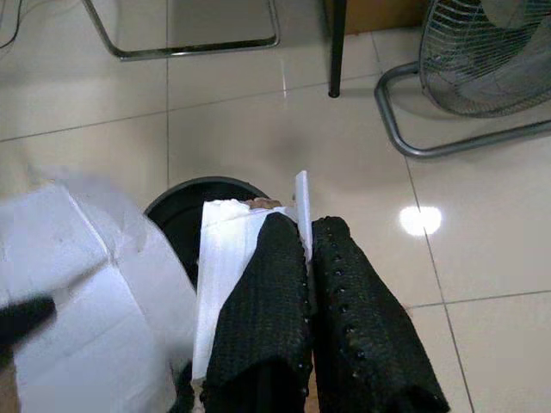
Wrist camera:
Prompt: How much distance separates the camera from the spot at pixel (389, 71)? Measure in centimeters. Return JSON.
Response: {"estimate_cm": 81.5}

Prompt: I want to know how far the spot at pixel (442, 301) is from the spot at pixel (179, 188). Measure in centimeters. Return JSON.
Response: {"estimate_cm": 53.1}

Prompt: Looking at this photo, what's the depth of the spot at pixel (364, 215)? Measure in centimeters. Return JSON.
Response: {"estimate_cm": 74.1}

